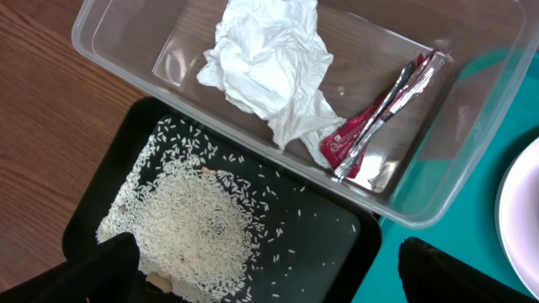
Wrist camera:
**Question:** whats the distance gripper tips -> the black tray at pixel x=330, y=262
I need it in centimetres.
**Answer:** About 20.7 cm.

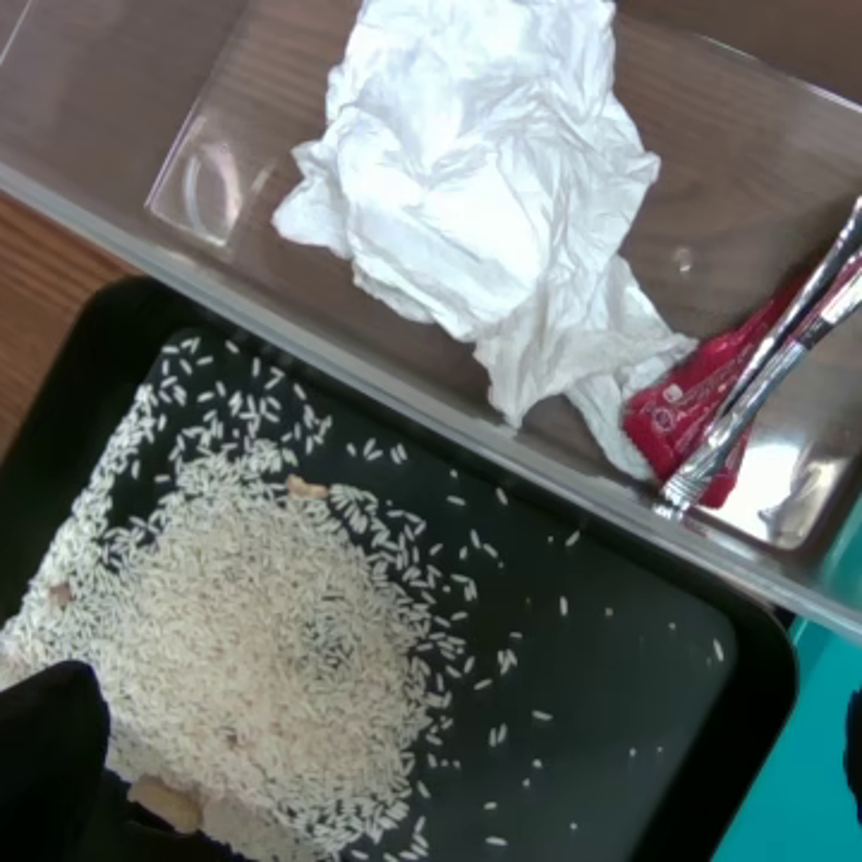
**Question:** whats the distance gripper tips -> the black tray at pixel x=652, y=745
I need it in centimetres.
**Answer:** About 20.6 cm.

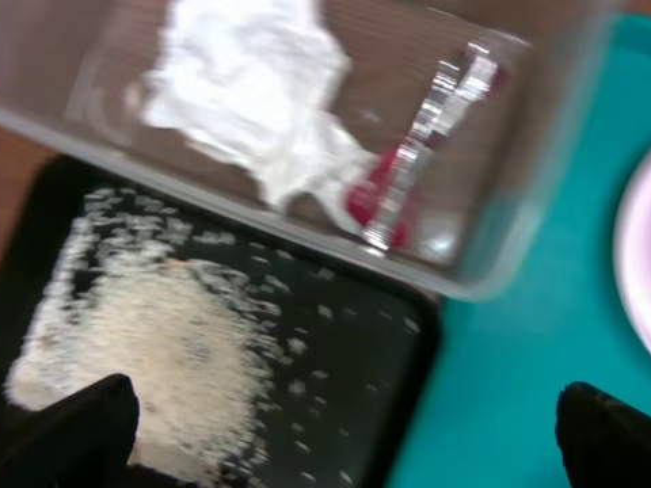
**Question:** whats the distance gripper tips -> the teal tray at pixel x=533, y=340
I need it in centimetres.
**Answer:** About 21.3 cm.

